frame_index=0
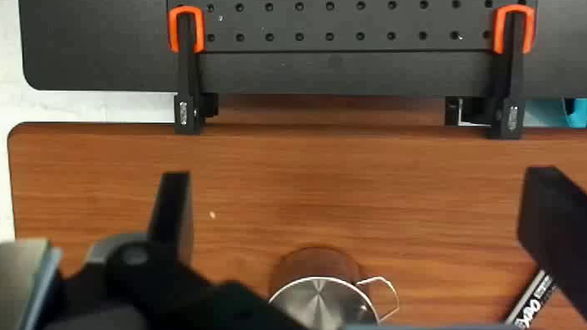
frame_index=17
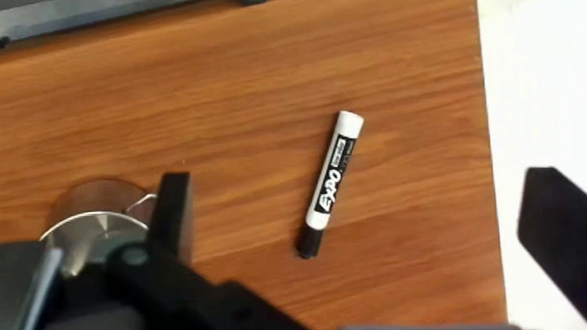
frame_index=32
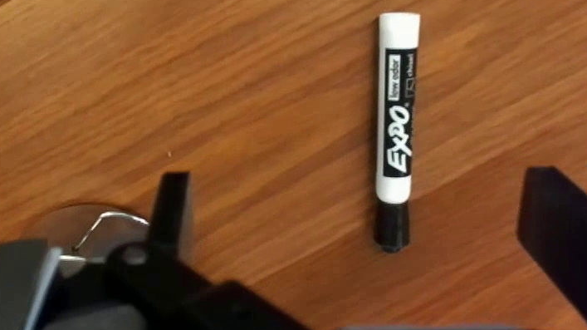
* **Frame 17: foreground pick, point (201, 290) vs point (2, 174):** point (201, 290)
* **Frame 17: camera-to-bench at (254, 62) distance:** 447 millimetres
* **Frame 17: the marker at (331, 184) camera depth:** 480 millimetres
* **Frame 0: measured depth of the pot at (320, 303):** 514 millimetres
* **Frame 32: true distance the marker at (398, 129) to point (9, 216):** 205 millimetres
